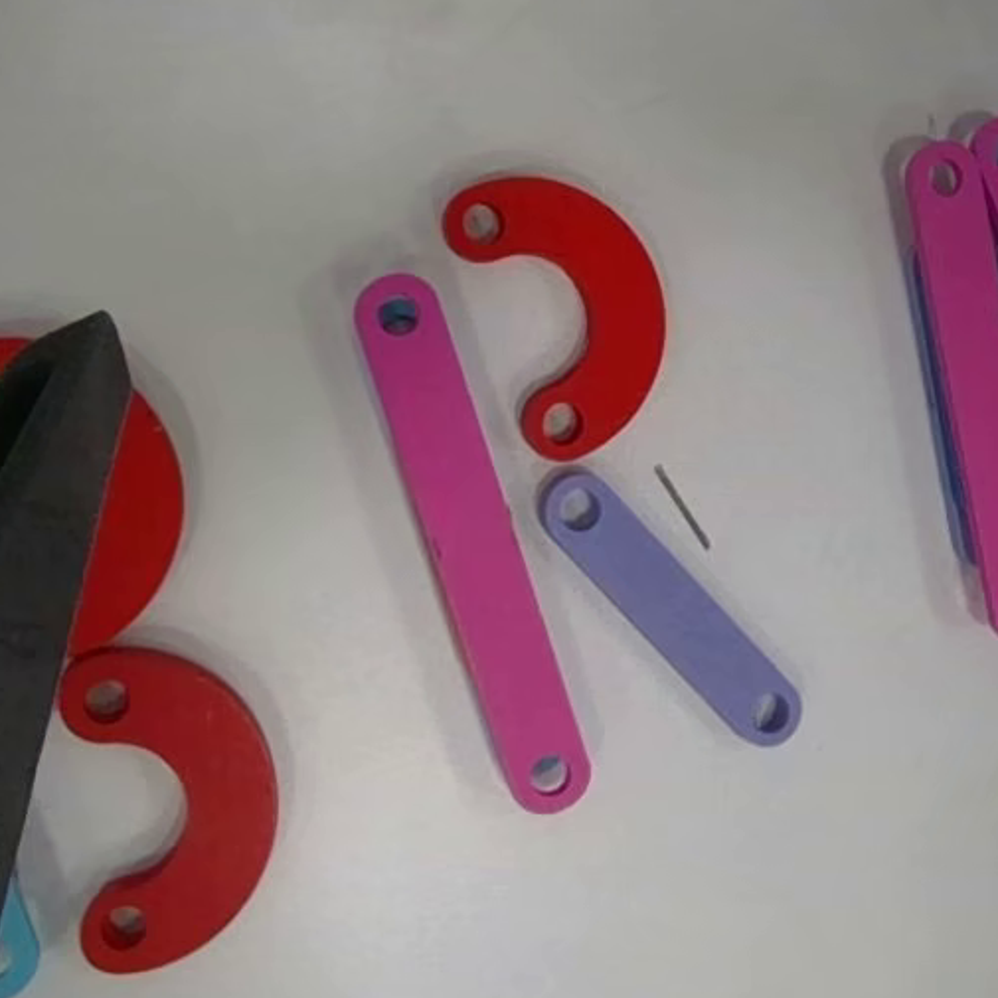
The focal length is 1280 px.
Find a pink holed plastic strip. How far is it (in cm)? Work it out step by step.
Pixel: (431, 421)
Edges: (383, 277), (560, 808)
Apparent size = √((560 − 383)² + (808 − 277)²) = 560 px
Actual size ≈ 13.2 cm
Depth = focal length × actual size / apparent size = 1280 × 13.2 / 560 = 30.2 cm
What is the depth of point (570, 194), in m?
0.305
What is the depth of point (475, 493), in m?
0.295
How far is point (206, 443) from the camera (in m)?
0.289
